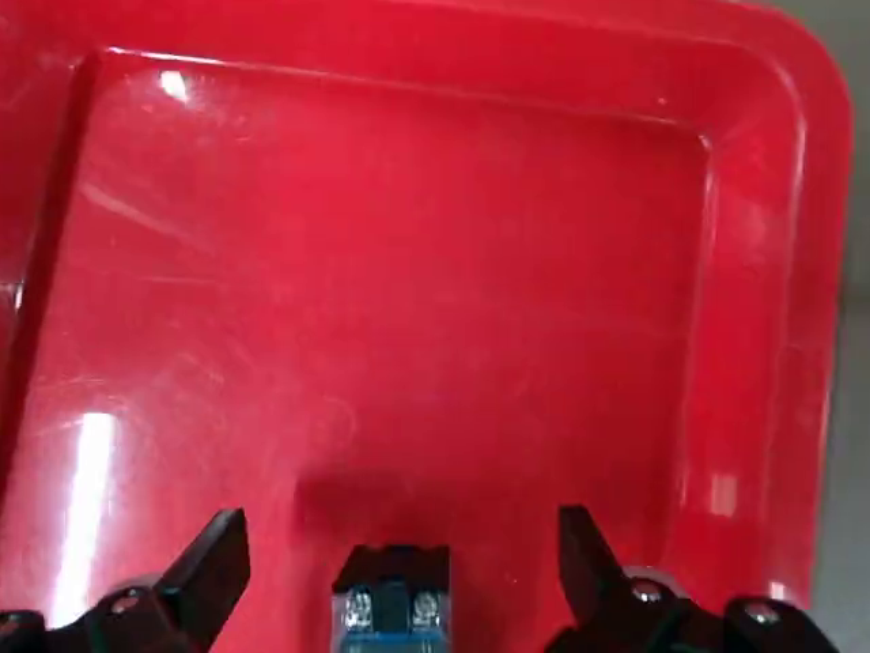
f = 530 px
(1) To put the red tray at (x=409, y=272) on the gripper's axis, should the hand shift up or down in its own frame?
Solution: up
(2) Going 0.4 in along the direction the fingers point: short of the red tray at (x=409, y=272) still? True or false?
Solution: true
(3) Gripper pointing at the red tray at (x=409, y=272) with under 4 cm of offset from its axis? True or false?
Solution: false
